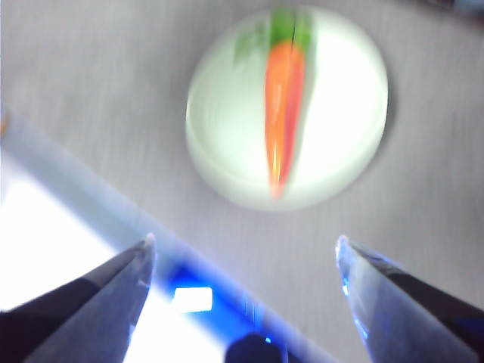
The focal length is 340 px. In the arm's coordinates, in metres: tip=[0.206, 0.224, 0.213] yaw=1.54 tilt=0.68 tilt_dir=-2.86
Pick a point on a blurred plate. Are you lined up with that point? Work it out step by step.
Blurred plate: at (333, 136)
Spot straight below the gripper: (296, 264)
Offset right in the picture: about 0.040 m
Offset up in the picture: about 0.122 m
Picture right, in the arm's axes = (cos(yaw), sin(yaw)) = (cos(1.54), sin(1.54)) = (0.031, 1.000)
Picture up, in the arm's axes = (-sin(yaw), cos(yaw)) = (-1.000, 0.031)
Move = offset right * picture right + offset up * picture up = 0.040 * (0.031, 1.000) + 0.122 * (-1.000, 0.031) = (-0.121, 0.044) m
New position = tip + move = (0.206, 0.224) + (-0.121, 0.044) = (0.085, 0.268) m
Distance to move = sqrt((-0.121)^2 + 0.044^2) = 0.129 m
Lined up (within 0.02 m)? 0.129 >= 0.02, so no
